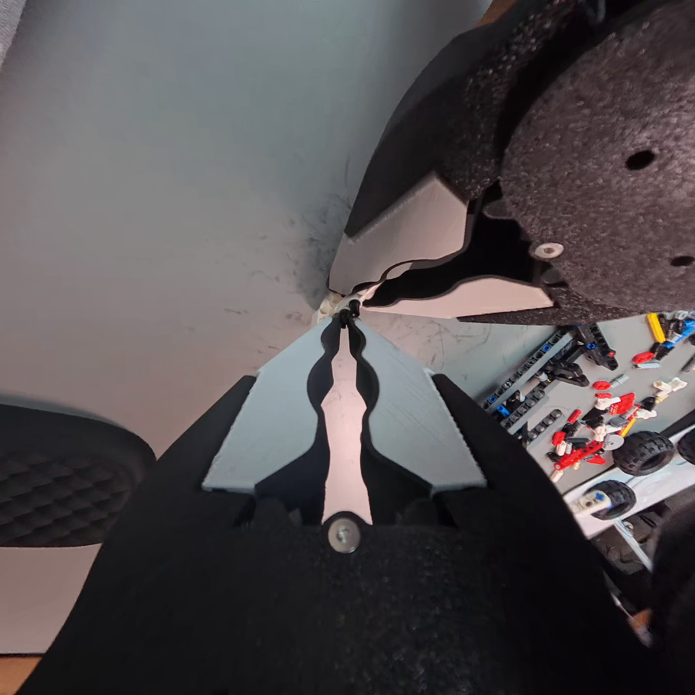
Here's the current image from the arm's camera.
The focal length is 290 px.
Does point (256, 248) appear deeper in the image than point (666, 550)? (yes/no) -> Yes
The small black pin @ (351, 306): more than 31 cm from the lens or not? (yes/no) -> No
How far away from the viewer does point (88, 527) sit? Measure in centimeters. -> 21.9 cm
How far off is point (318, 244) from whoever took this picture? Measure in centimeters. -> 16.4 cm
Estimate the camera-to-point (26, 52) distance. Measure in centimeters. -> 10.9 cm
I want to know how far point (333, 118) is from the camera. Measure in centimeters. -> 13.6 cm
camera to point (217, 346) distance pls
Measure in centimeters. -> 18.4 cm
